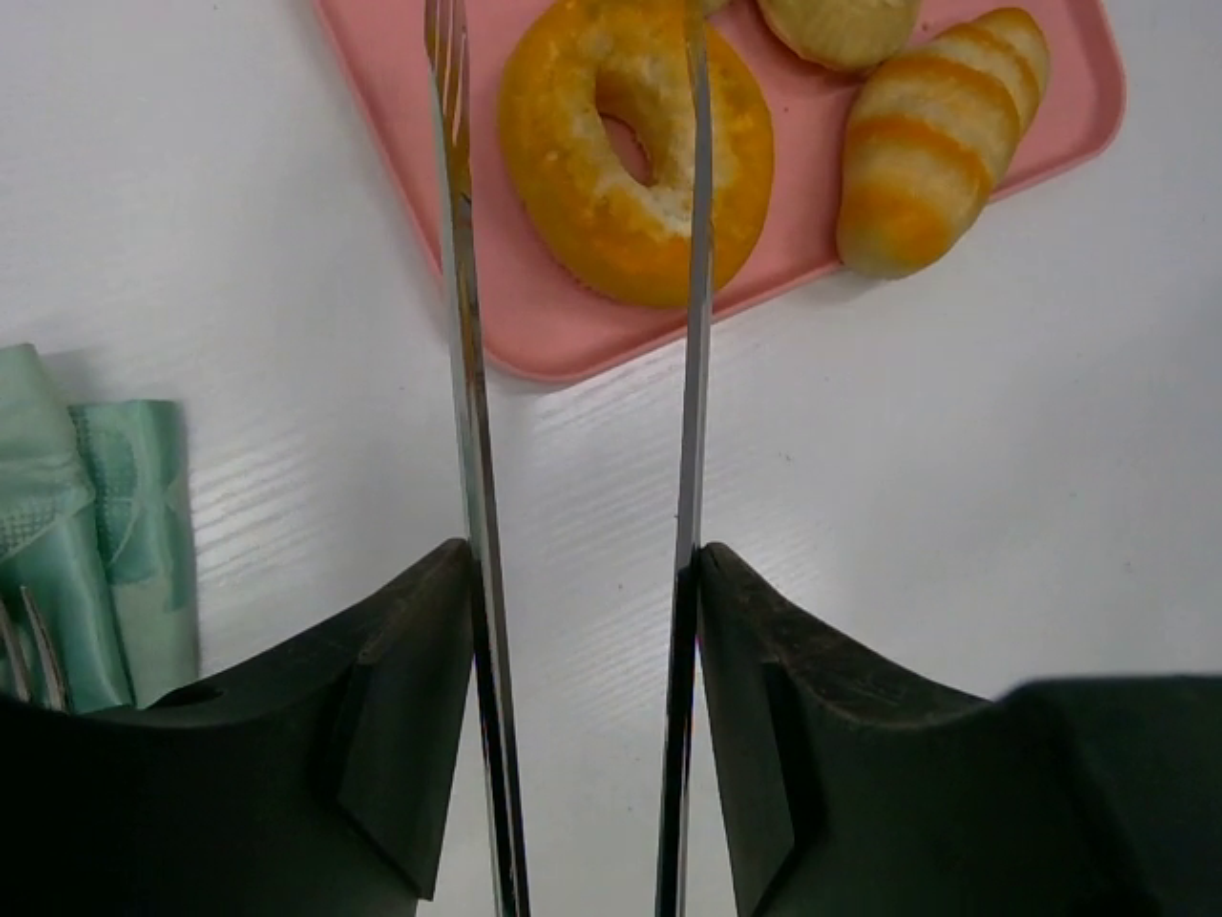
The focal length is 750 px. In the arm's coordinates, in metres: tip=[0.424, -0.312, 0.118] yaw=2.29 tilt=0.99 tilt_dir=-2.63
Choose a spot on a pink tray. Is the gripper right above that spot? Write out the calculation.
Pink tray: pixel (548, 329)
Where the gripper would land: (506, 539)
Offset right in the image ≈ 0.013 m
Offset up in the image ≈ 0.070 m
Image right, in the arm's axes = (cos(yaw), sin(yaw)) = (cos(2.29), sin(2.29)) = (-0.659, 0.752)
Image up, in the arm's axes = (-sin(yaw), cos(yaw)) = (-0.752, -0.659)
Move = offset right × image right + offset up × image up = 0.013 × (-0.659, 0.752) + 0.070 × (-0.752, -0.659) = (-0.061, -0.036) m
Goal = tip + move = (0.424, -0.312) + (-0.061, -0.036) = (0.363, -0.348) m
Distance to move = √((-0.061)² + (-0.036)²) = 0.071 m
Lined up (within 0.02 m)? 0.071 ≥ 0.02, so no
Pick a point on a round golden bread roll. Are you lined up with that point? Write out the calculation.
Round golden bread roll: pixel (940, 119)
Where the gripper would land: (506, 539)
Offset right in the image ≈ 0.135 m
Offset up in the image ≈ 0.139 m
Image right, in the arm's axes = (cos(yaw), sin(yaw)) = (cos(2.29), sin(2.29)) = (-0.659, 0.752)
Image up, in the arm's axes = (-sin(yaw), cos(yaw)) = (-0.752, -0.659)
Move = offset right × image right + offset up × image up = 0.135 × (-0.659, 0.752) + 0.139 × (-0.752, -0.659) = (-0.193, 0.010) m
Goal = tip + move = (0.424, -0.312) + (-0.193, 0.010) = (0.231, -0.302) m
Distance to move = √((-0.193)² + 0.010²) = 0.193 m
Lined up (within 0.02 m)? 0.193 ≥ 0.02, so no
